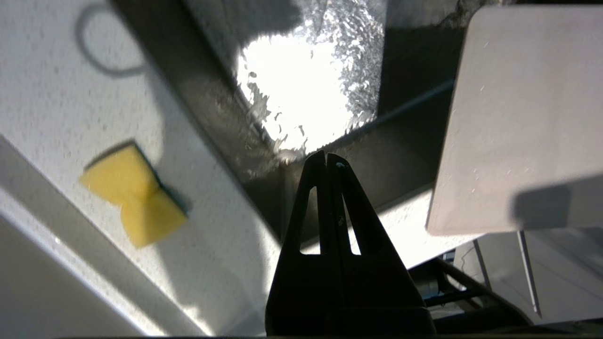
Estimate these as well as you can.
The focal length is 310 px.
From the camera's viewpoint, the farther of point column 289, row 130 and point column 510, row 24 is point column 289, row 130.
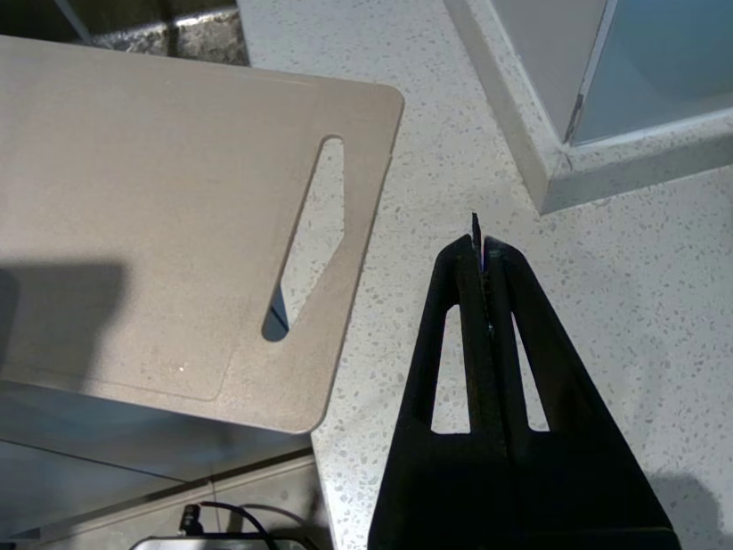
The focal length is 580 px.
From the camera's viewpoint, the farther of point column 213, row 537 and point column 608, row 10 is point column 213, row 537.
